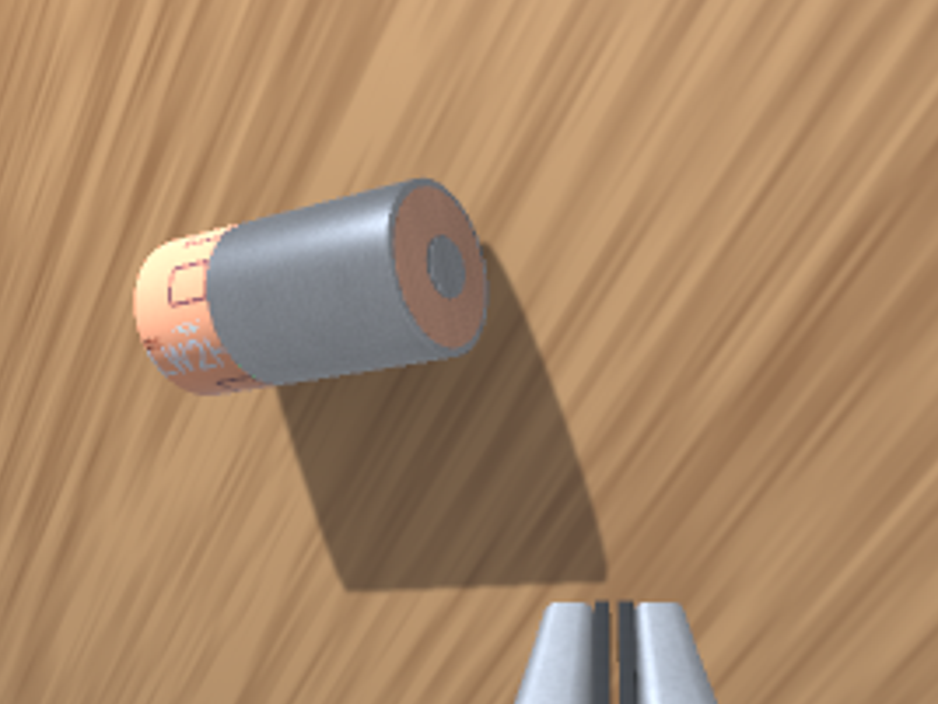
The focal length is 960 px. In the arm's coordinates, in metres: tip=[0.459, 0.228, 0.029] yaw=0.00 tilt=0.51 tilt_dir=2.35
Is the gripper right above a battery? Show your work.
Battery: at (316, 292)
Where the gripper would land: (754, 499)
Gap right in the picture ≈ -0.070 m
Gap up in the picture ≈ 0.040 m
Picture right, in the arm's axes = (cos(yaw), sin(yaw)) = (cos(0.00), sin(0.00)) = (1.000, 0.000)
Picture up, in the arm's axes = (-sin(yaw), cos(yaw)) = (0.000, 1.000)
Move = gap right * picture right + gap up * picture up = -0.070 * (1.000, 0.000) + 0.040 * (0.000, 1.000) = (-0.070, 0.040) m
Goal = tip + move = (0.459, 0.228) + (-0.070, 0.040) = (0.389, 0.268) m
Length of the move = sqrt((-0.070)^2 + 0.040^2) = 0.081 m
Lined up (within 0.02 m)? 0.081 >= 0.02, so no
